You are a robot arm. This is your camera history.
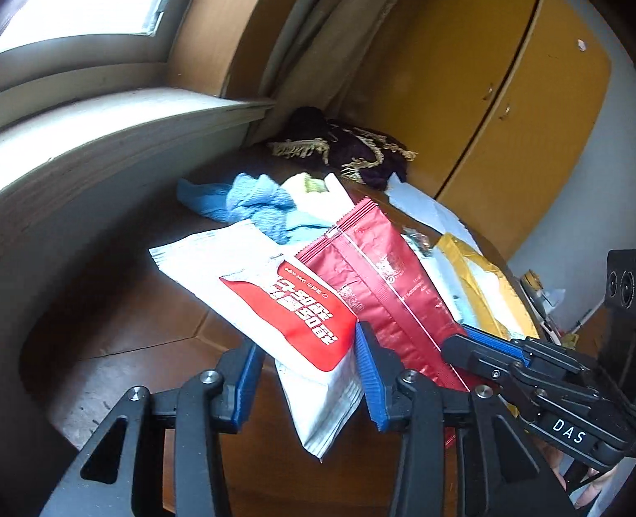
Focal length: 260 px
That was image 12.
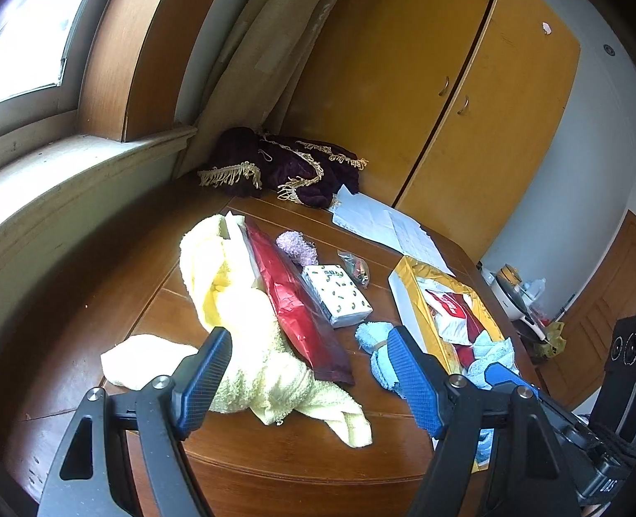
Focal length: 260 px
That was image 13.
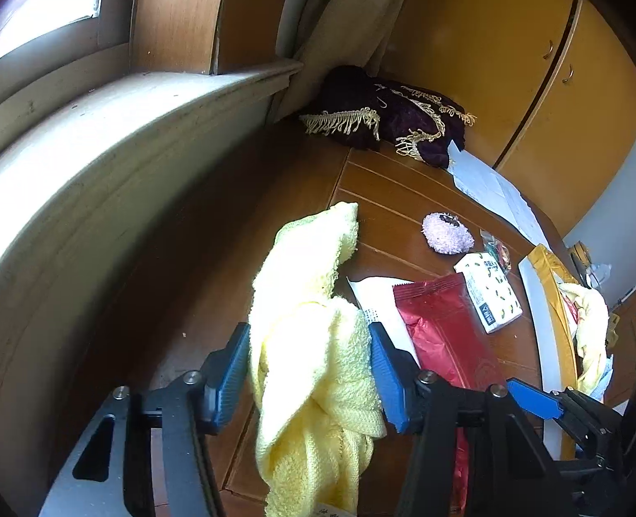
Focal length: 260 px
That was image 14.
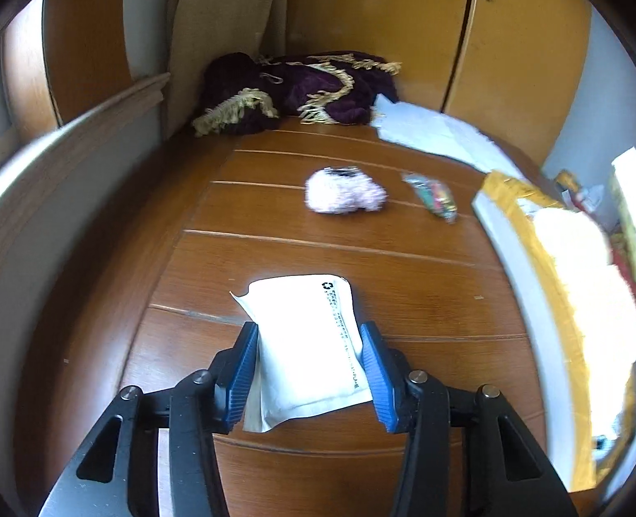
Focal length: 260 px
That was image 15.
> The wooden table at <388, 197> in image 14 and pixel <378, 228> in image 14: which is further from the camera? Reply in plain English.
The wooden table at <388, 197> in image 14 is farther.
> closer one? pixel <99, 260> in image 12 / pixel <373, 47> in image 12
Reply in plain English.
Closer: pixel <99, 260> in image 12
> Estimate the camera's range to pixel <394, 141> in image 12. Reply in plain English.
About 24.1 inches from the camera.
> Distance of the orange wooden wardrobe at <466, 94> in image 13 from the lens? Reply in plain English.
That's 20.4 inches.
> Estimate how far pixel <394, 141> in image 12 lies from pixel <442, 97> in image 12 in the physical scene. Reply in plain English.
I get 8.7 inches.
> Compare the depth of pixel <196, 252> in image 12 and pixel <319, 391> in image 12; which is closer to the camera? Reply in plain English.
It's pixel <319, 391> in image 12.
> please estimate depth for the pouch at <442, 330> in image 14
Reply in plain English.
I'd estimate 5.6 inches.
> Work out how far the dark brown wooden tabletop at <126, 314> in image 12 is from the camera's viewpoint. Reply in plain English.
It's 4.9 inches away.
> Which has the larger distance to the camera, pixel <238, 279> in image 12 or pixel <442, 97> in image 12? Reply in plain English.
Pixel <442, 97> in image 12 is further away.
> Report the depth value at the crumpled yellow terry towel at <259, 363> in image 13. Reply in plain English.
It's roughly 5.7 inches from the lens.
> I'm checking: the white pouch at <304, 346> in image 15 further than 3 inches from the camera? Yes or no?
yes
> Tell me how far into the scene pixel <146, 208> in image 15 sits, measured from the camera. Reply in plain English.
Around 7.2 inches.
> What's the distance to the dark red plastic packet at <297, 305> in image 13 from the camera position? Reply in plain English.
Around 7.4 inches.
